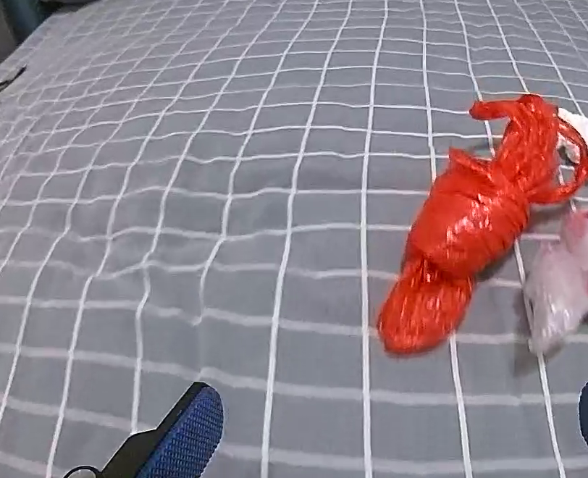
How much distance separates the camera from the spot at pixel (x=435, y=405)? It's about 8.1 inches away.
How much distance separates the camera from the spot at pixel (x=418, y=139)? It's about 13.2 inches away.
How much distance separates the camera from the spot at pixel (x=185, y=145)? It's about 14.5 inches away.
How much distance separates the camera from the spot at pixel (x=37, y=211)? It's about 13.9 inches away.
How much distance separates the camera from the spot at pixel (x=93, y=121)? It's about 17.1 inches away.
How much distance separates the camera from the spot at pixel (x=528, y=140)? It's about 9.1 inches away.
